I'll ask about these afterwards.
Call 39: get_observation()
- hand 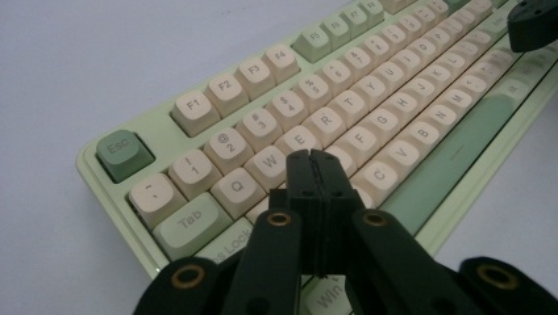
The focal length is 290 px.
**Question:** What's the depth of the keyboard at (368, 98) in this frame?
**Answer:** 157 mm

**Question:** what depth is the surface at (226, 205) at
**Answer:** 119 mm

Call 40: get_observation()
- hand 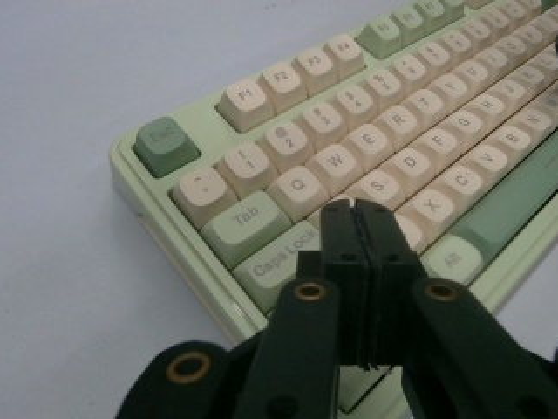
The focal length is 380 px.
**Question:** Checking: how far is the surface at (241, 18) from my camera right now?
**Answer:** 260 mm

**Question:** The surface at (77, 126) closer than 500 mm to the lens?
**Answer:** yes

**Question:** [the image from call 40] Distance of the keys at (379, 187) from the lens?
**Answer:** 140 mm

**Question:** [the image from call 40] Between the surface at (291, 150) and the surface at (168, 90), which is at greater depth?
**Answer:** the surface at (168, 90)

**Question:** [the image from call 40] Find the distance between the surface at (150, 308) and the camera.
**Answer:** 147 mm

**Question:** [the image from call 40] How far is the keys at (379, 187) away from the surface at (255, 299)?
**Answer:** 61 mm

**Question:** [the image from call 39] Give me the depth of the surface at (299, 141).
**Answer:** 138 mm

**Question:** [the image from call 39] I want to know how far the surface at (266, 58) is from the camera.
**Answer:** 158 mm

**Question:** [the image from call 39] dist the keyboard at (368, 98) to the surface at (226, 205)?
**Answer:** 96 mm

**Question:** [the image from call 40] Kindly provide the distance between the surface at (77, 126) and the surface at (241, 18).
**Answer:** 131 mm

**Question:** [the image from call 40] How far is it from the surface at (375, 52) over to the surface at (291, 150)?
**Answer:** 83 mm

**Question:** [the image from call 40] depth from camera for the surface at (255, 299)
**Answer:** 122 mm

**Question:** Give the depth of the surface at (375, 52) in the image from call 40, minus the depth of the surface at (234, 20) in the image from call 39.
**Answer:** -54 mm

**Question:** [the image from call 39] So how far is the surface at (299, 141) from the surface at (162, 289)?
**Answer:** 95 mm

